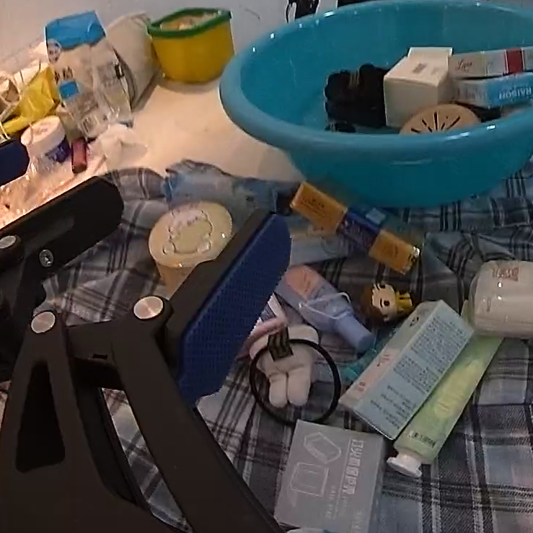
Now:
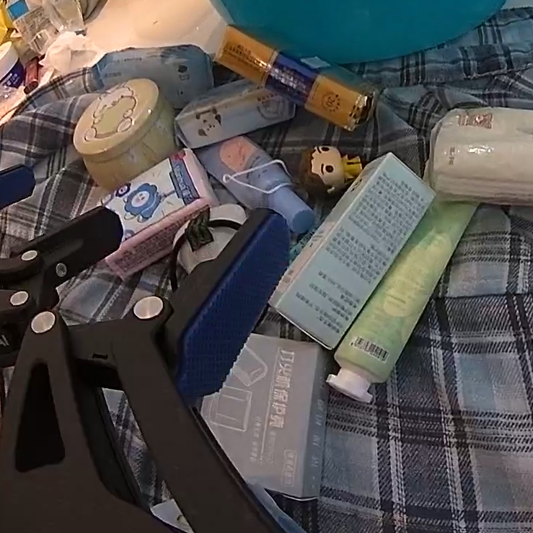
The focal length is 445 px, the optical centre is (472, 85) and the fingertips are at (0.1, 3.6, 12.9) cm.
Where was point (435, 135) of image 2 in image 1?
[474, 285]
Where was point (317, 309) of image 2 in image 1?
[385, 412]
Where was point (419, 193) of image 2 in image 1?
[462, 330]
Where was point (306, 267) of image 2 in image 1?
[378, 382]
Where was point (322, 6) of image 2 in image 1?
[379, 170]
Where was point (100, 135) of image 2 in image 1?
[179, 252]
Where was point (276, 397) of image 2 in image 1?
[348, 472]
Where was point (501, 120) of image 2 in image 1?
[526, 273]
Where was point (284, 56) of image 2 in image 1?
[352, 212]
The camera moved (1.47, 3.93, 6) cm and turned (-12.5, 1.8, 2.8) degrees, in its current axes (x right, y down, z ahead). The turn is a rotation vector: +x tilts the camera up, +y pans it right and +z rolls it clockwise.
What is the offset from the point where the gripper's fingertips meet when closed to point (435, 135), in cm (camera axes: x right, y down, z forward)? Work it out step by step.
In image 1: (474, 285)
Lens distortion: too large to triangulate
Estimated depth ≈ 20.0 cm
Right of the camera = (x - centre x) · depth / focal length = (435 - 472) · 20.0 / 445 = -1.7 cm
Down from the camera = (y - centre y) · depth / focal length = (135 - 85) · 20.0 / 445 = 2.2 cm
From the fingertips = (right, down, depth) - fingertips = (-1.7, 2.2, 20.0) - (0.1, 3.6, 12.9) = (-1.8, -1.4, 7.1) cm
Would the fingertips close on that exact spot? no
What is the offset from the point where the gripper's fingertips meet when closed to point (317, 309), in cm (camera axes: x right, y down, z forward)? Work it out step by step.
In image 1: (385, 412)
Lens distortion: significant, but it mostly cancels in the depth
Without the rotation = (385, 412) rotated by (12.5, -1.8, -2.8) degrees = (394, 286)
Parallax in x = 394 - 317 = 77 px
Pixels from centre = 394 - 472 = -78 px
Depth = (focal length · move right - pixels from centre · move ahead) / parallax = (445 · 1.47 - (-78) · 6) / 77 = (654.15 - (-468)) / 77 = 1122.15 / 77 = 14.6 cm
Right of the camera ≈ -5.9 cm
Down from the camera ≈ 8.6 cm
From the fingertips = (right, down, depth) - fingertips = (-5.9, 8.6, 14.6) - (0.1, 3.6, 12.9) = (-6.0, 5.0, 1.7) cm
Would the fingertips close on that exact spot? no
